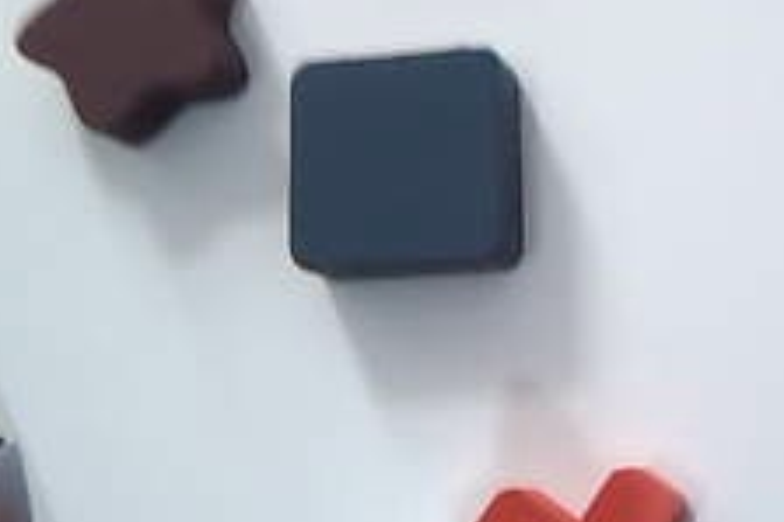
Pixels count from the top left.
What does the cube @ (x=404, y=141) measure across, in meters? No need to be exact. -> 0.03 m
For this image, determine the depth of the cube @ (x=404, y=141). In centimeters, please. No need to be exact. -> 23 cm
